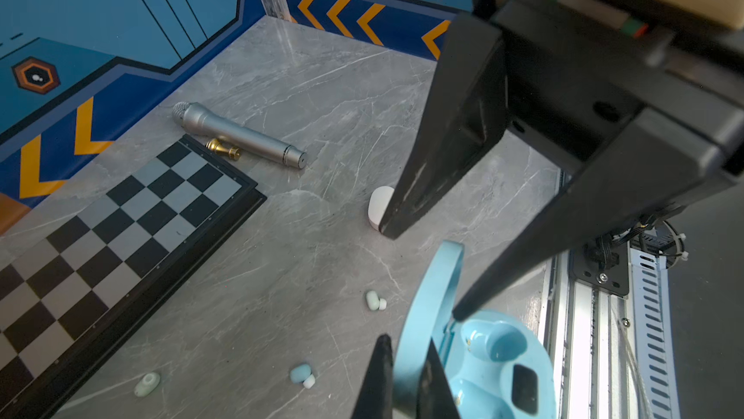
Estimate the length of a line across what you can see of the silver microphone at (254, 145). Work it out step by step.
Physical size: about 23.2 cm
Endpoints: (173, 108), (303, 167)
Size in pixels = sqrt((303 - 173)^2 + (167 - 108)^2) = 143 px
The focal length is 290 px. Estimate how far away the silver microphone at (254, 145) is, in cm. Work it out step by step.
Depth = focal length * physical size / size in pixels = 290 * 23.2 / 143 = 47.0 cm
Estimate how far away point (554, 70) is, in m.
0.09
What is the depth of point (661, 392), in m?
0.32
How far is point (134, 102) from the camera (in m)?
0.53
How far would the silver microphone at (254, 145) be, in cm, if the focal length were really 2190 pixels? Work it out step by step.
Depth = focal length * physical size / size in pixels = 2190 * 23.2 / 143 = 355.3 cm
